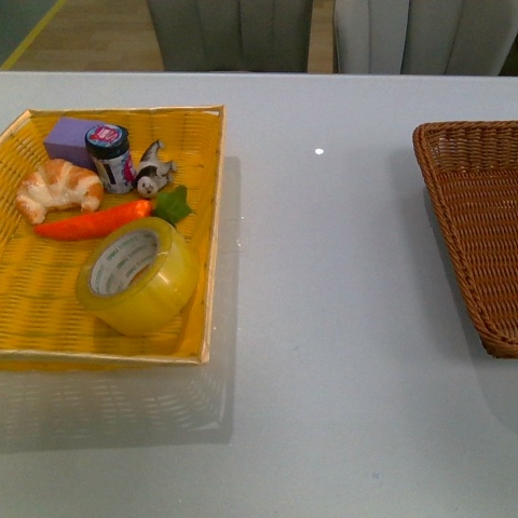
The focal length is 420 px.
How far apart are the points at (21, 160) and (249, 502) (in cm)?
52.5
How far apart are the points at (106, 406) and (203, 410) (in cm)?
9.4
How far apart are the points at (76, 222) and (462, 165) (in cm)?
51.8
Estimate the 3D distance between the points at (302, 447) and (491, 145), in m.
0.484
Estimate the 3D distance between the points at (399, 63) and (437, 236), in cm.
93.5
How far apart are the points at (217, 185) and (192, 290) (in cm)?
14.9
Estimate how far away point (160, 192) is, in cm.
53.3
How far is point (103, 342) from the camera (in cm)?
43.2
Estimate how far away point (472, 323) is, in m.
0.384
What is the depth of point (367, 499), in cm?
36.4
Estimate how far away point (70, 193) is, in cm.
53.2
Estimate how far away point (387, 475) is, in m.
0.370
